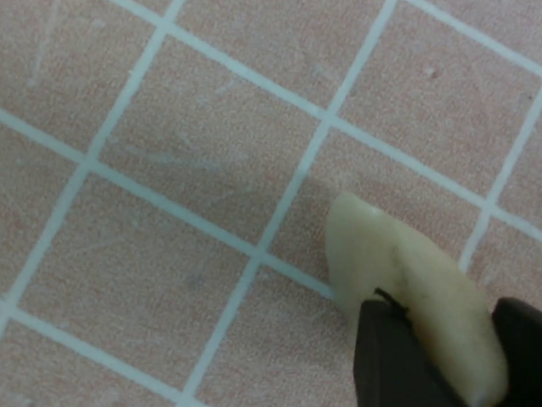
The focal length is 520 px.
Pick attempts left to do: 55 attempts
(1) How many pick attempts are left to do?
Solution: 55 attempts
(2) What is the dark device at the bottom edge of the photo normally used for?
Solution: It is used for grasping and holding things.
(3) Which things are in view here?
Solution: A pale rounded object, dark gripper fingers and a brownish surface with light grid lines are in view.
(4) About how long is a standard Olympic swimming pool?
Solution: A standard Olympic swimming pool is 50 metres long.
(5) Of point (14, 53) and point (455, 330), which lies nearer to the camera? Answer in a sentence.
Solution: When point (14, 53) and point (455, 330) are compared by distance to the camera, the closer is point (455, 330).
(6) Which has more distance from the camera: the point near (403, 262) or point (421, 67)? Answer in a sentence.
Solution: From the camera's viewpoint, the farther of point (421, 67) and the point near (403, 262) is point (421, 67).
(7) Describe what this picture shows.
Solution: Dark gripper fingers are around a pale, smooth, wedge-like object above a brownish surface marked with a grid of light lines.
